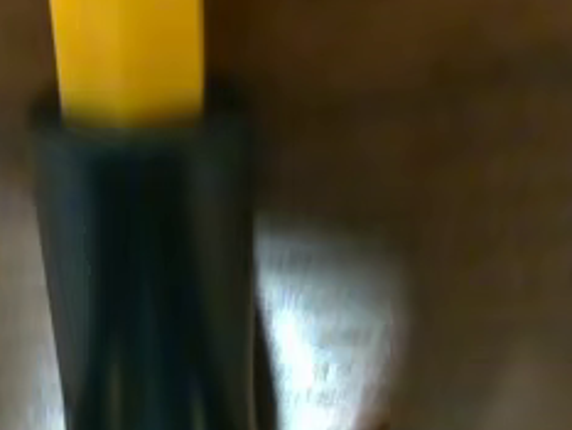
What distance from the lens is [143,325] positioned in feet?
0.209

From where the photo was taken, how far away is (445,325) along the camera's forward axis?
0.084 m

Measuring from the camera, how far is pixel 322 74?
71 mm

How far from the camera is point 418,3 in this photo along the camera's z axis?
0.069 metres

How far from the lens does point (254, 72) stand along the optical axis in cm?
7.1

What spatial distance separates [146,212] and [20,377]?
0.038m

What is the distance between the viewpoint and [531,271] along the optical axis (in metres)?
0.081

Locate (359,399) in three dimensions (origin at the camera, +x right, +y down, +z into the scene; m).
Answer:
(0.008, 0.020, 0.089)

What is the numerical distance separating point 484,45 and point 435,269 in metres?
0.022

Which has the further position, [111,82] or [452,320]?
[452,320]

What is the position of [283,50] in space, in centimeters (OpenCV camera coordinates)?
(-0.1, -1.4, 7.0)

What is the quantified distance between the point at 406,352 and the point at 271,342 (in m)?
0.014

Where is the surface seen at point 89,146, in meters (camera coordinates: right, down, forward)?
(-0.015, -0.005, 0.058)

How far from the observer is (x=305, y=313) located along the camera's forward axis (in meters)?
0.083

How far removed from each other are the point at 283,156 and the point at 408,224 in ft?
0.045

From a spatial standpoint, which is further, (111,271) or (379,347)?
(379,347)

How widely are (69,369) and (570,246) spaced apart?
0.157 feet

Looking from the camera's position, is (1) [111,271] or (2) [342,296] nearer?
(1) [111,271]

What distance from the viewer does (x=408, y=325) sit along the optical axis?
0.084 metres

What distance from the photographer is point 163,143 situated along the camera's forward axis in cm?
5.8
